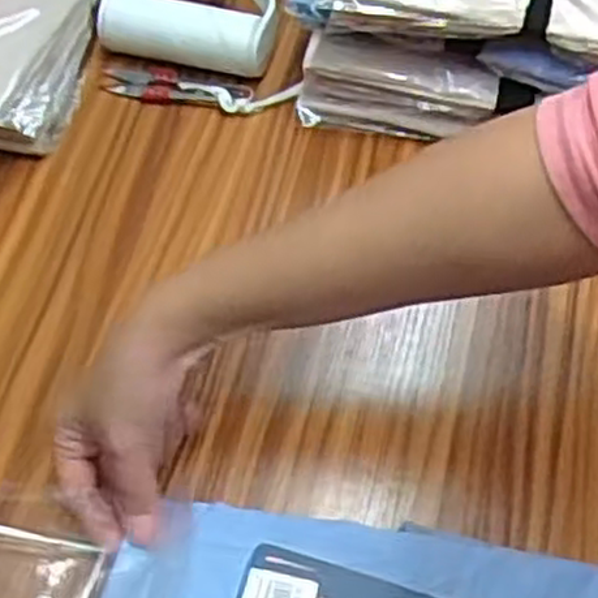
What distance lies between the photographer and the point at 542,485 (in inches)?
19.95

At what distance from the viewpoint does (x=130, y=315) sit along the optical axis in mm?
425

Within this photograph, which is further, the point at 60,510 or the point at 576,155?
the point at 60,510

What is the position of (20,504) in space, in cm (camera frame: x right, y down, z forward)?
(-13.3, 9.8, 46.7)

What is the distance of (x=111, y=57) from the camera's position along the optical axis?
0.640m

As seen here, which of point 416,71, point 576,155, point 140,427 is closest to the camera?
point 576,155

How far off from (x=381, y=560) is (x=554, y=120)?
0.222 m

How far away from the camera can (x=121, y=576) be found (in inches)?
17.90

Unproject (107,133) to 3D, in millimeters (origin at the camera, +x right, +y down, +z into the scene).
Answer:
(-126, -109, 619)

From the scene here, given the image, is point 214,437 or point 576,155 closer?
point 576,155

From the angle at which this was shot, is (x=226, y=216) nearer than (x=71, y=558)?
No

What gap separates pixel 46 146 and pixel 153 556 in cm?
27.8

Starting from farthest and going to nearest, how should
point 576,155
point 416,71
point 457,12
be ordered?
point 416,71 → point 457,12 → point 576,155

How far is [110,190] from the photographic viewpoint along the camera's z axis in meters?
0.600

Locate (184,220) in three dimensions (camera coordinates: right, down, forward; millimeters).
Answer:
(-72, -49, 590)

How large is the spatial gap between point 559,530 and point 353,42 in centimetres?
30.8

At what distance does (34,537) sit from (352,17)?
1.053ft

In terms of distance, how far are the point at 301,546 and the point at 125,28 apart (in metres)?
0.360

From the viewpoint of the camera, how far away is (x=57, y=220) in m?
0.583

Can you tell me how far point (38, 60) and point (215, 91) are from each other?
113 millimetres

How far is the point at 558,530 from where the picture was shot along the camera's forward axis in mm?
489

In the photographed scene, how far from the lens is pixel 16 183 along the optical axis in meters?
0.596

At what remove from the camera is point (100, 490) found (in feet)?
1.546
